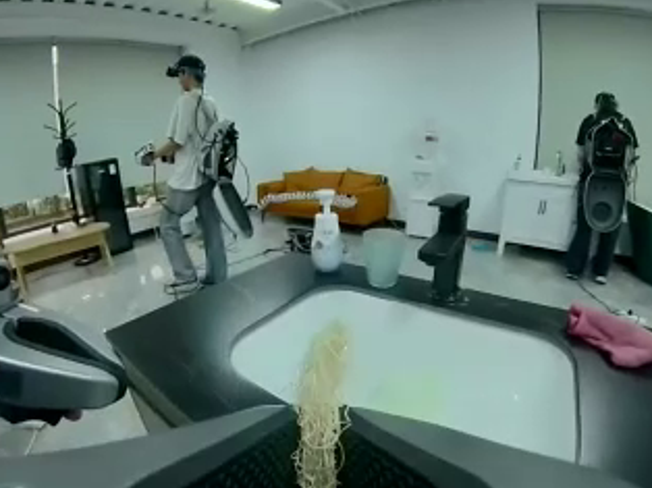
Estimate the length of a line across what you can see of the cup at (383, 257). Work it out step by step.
True span ≈ 11.4 cm
Opposite edges: (383, 229), (383, 289)
Span in pixels = 289 - 229 = 60 px
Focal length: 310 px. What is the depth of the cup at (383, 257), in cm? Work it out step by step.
Distance from the camera = focal length × true span / span in pixels = 310 × 11.4 / 60 = 58.9 cm
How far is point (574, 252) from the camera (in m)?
2.24
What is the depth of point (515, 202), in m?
2.70
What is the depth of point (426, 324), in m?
0.49
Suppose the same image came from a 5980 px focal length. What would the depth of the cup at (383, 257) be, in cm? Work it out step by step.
Distance from the camera = focal length × true span / span in pixels = 5980 × 11.4 / 60 = 1136.2 cm
